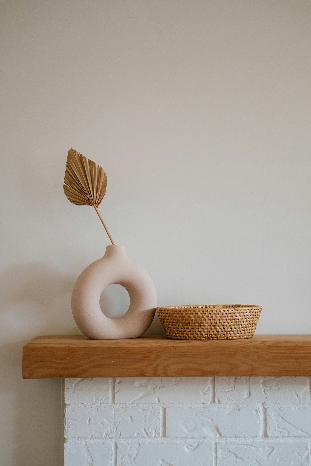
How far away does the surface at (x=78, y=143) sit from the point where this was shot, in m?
Roughly 1.42 m from the viewpoint.

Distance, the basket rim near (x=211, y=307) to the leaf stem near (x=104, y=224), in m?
0.32 m or so.

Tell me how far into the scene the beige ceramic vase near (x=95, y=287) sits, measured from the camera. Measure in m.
1.25 m.

